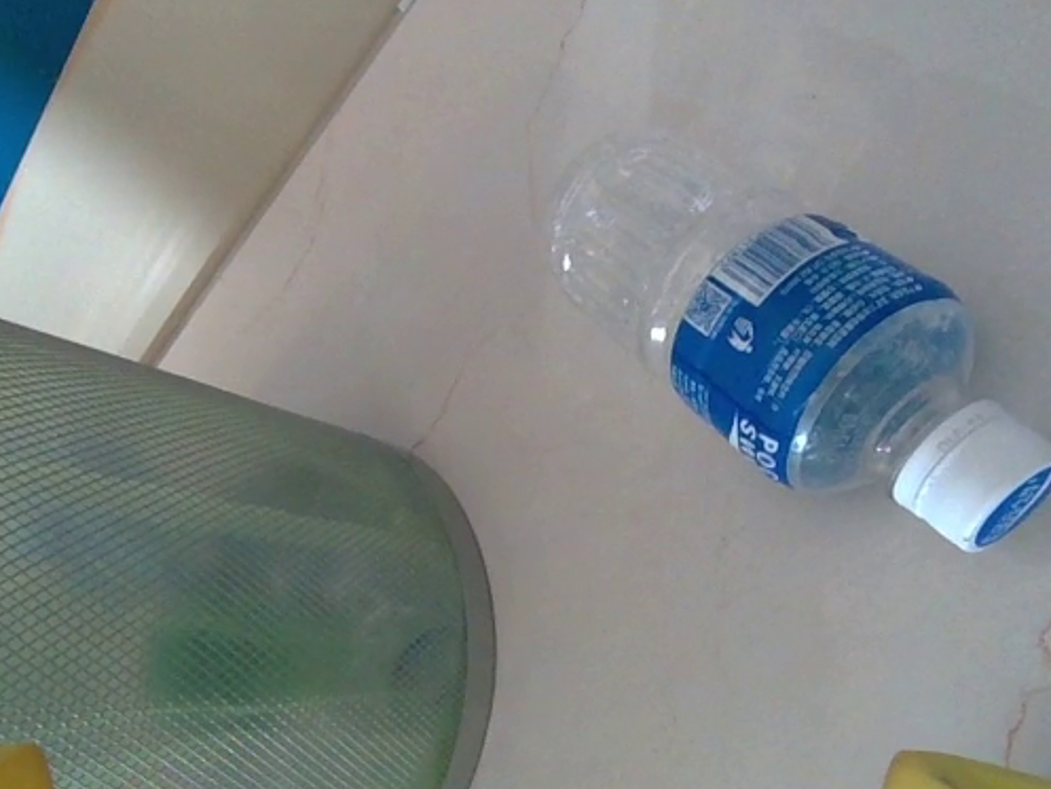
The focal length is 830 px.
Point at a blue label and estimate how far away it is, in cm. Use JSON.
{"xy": [785, 303], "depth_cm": 20.4}
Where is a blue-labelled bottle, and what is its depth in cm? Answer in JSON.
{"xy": [823, 354], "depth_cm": 19.5}
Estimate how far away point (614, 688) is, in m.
0.29
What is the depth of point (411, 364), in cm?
40.4
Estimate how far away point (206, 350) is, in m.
0.57
